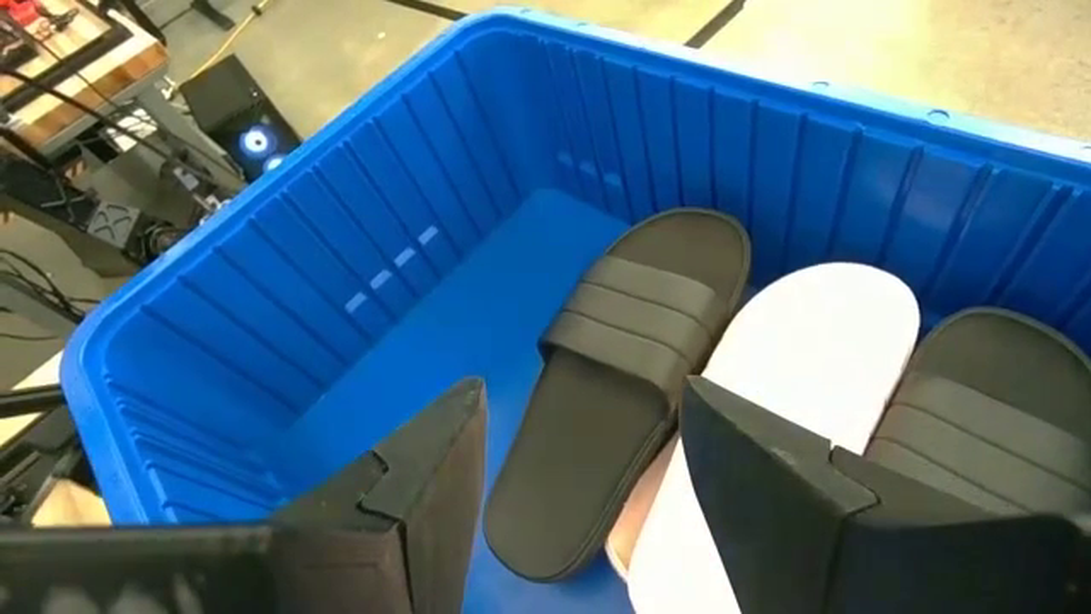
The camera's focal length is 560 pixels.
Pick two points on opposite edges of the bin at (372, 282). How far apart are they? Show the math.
Actual size ~ 58.4 cm
Edges: (75, 334), (1022, 131)
Apparent size = sqrt((1022 - 75)**2 + (334 - 131)**2) = 969 px
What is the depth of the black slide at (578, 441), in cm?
38.0
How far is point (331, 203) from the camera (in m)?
0.465
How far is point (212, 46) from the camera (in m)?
3.253
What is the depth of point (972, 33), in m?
1.763
